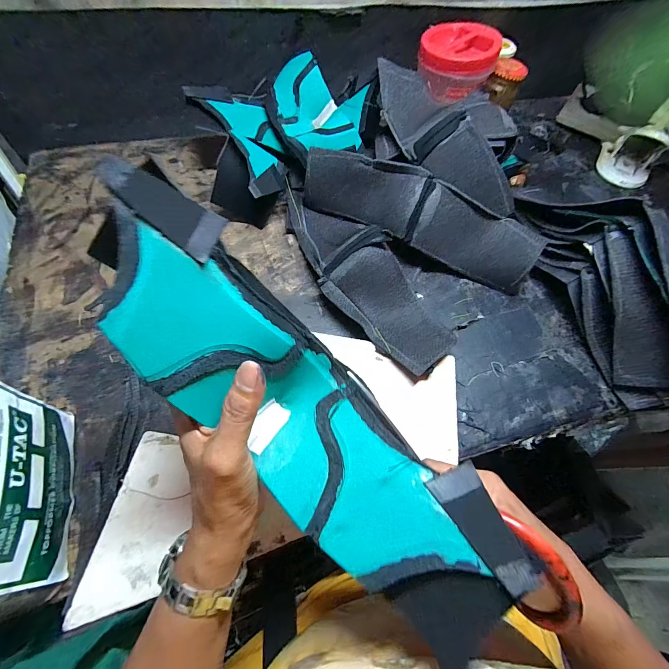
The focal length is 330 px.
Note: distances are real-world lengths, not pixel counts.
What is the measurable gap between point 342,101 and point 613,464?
3.905 feet

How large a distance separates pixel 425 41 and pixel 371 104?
6.01 inches

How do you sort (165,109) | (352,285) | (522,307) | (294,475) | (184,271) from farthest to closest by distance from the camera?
(165,109)
(522,307)
(352,285)
(294,475)
(184,271)

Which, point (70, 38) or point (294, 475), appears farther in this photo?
point (70, 38)

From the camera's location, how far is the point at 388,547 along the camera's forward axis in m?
0.197

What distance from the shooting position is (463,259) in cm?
44.6

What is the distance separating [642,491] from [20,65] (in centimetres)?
184.7

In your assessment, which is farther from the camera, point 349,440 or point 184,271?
point 349,440

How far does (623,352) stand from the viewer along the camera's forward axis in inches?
14.73

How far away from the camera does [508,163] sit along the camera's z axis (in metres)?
0.534

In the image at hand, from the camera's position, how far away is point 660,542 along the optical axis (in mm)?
1080

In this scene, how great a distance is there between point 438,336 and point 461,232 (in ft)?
0.508

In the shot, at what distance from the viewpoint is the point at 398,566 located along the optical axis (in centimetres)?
19.2

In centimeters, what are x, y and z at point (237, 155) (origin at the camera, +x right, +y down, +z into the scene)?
(-12.7, -23.5, 44.0)

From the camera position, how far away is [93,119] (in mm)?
551

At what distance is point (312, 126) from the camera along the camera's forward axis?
514 millimetres

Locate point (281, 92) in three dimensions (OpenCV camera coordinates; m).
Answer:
(-0.081, -0.367, 0.508)

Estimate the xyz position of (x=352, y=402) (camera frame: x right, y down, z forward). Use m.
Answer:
(0.013, 0.050, 0.244)

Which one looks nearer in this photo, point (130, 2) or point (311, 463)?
point (311, 463)

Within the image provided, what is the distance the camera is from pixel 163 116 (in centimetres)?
58.9

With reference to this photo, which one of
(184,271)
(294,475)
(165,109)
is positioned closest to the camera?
(184,271)

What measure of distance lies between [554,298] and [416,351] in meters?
0.233

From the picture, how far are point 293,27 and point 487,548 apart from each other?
70.5 cm
